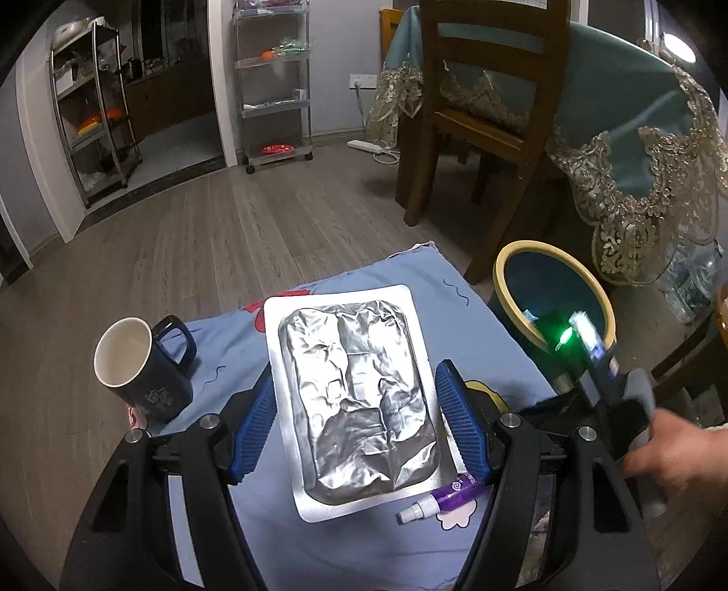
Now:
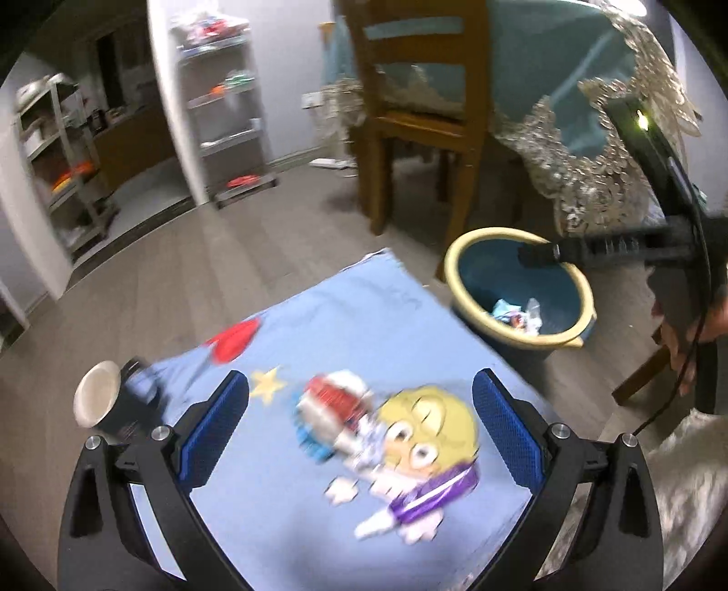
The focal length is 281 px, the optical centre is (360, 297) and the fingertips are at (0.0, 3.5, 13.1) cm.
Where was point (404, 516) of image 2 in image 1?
[444, 502]
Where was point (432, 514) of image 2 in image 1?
[467, 503]
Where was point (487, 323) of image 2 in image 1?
[529, 331]
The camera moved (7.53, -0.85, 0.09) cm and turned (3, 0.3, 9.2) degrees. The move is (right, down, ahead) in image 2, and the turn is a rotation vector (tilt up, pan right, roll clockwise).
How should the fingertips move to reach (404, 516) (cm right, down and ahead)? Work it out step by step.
Same point in image 1: (444, 502)
Lens distortion: too large to triangulate
Estimated depth ≈ 19.7 cm
Right of the camera ≈ 4.0 cm
Down from the camera ≈ 20.1 cm
From the fingertips = (right, down, depth) - fingertips = (4.0, 20.1, 19.7) - (0.0, 3.5, 13.1) = (4.0, 16.6, 6.6) cm
Between the fingers? no
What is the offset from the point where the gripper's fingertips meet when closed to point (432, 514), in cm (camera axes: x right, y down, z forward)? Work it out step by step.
Same point in image 1: (467, 503)
Lens distortion: too large to triangulate
Estimated depth ≈ 21.0 cm
Right of the camera ≈ 7.1 cm
Down from the camera ≈ 21.6 cm
From the fingertips = (right, down, depth) - fingertips = (7.1, 21.6, 21.0) - (0.0, 3.5, 13.1) = (7.1, 18.1, 7.9) cm
Between the fingers? no
